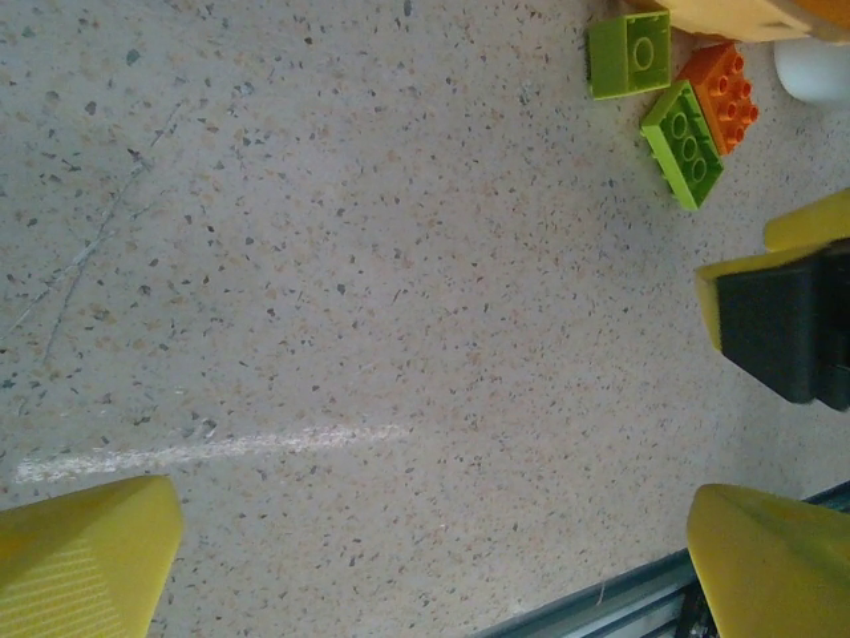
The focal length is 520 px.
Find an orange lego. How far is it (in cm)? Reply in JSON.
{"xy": [712, 69], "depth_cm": 26.0}
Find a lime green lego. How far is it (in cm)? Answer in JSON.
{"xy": [678, 133], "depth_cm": 26.7}
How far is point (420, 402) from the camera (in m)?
0.231
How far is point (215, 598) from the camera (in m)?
0.199
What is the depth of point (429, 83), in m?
0.198
